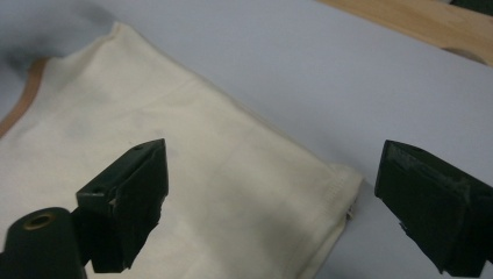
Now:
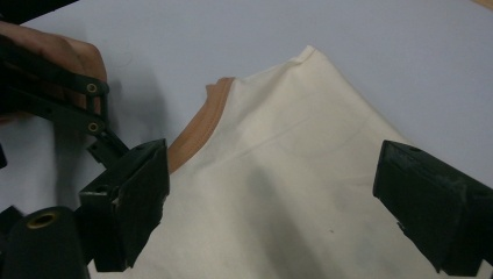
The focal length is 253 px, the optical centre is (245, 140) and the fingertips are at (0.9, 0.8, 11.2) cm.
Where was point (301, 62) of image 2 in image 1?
[113, 36]
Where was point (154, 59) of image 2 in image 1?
out of view
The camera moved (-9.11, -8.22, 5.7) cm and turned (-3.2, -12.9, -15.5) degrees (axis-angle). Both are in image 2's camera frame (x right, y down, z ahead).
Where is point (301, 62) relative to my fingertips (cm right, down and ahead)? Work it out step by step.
Same point in image 1: (113, 36)
Lens distortion: small
Without the rotation = (113, 36) rotated by (3.2, 12.9, 15.5) degrees = (208, 5)
Parallax in x = 208 − 301 = -93 px
Pixels from centre = 208 − 245 = -37 px
Depth = (focal length × move right − pixels from centre × move ahead) / parallax = (253 × (-9.11) − (-37) × 5.7) / (-93) = (-2304.83 − (-210.9)) / (-93) = -2093.93 / (-93) = 22.5 cm
Right of the camera = (x − centre x) × depth / focal length = (301 − 245) × 22.5 / 253 = 5.0 cm
Down from the camera = (y − centre y) × depth / focal length = (62 − 140) × 22.5 / 253 = -6.9 cm
Offset = (right, down, depth) − fingertips = (5.0, -6.9, 22.5) − (0.9, 0.8, 11.2) = (4.1, -7.7, 11.3) cm
Would closing now pinch that exact spot? no
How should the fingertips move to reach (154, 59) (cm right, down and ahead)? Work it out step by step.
Same point in image 1: out of view, so can't triangulate
Depth by eye ≈ 25.6 cm
Right of the camera = (x − centre x) × depth / focal length = (154 − 245) × 25.6 / 253 = -9.2 cm
Down from the camera = (y − centre y) × depth / focal length = (59 − 140) × 25.6 / 253 = -8.2 cm
Offset = (right, down, depth) − fingertips = (-9.2, -8.2, 25.6) − (0.9, 0.8, 11.2) = (-10.1, -9.0, 14.4) cm
Would closing now pinch that exact spot? no
